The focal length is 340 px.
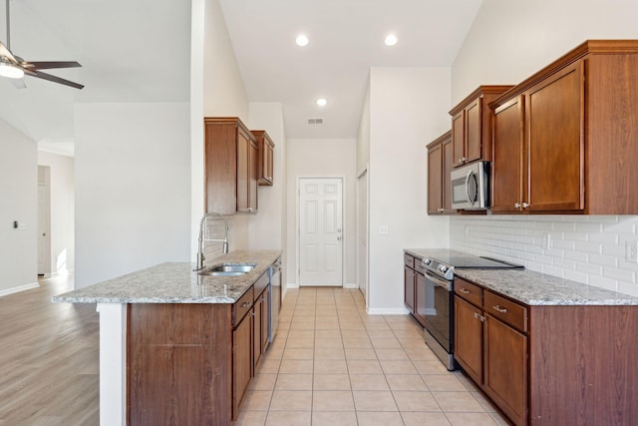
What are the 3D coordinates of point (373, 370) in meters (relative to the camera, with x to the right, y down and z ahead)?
(0.48, 1.39, 3.00)

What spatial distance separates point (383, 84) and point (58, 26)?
4035mm

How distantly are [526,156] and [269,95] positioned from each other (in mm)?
4068

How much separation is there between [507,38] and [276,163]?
11.6ft

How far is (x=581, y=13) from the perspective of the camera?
2.35 metres

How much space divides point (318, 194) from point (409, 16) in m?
3.35

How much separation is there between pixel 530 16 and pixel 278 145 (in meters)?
3.67

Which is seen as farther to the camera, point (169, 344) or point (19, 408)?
point (19, 408)

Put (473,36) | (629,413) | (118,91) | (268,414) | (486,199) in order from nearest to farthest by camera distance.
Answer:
(629,413) → (268,414) → (486,199) → (473,36) → (118,91)

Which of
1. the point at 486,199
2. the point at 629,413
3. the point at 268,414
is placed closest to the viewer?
the point at 629,413

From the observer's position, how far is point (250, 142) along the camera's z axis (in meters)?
4.05

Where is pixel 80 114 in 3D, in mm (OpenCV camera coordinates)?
(-3659, -1513, 5219)

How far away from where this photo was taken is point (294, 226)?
6.47 meters

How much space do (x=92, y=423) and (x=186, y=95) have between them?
171 inches

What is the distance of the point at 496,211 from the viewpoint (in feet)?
8.94

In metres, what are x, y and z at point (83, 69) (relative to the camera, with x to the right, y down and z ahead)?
(-3.22, -1.96, 4.65)

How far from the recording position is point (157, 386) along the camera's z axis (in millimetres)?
1931

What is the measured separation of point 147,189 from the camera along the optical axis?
531 cm

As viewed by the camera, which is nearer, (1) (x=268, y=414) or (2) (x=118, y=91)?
(1) (x=268, y=414)

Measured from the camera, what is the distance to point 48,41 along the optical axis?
166 inches

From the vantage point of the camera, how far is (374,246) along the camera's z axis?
4656mm

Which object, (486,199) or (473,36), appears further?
(473,36)

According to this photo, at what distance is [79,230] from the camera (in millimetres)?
5234
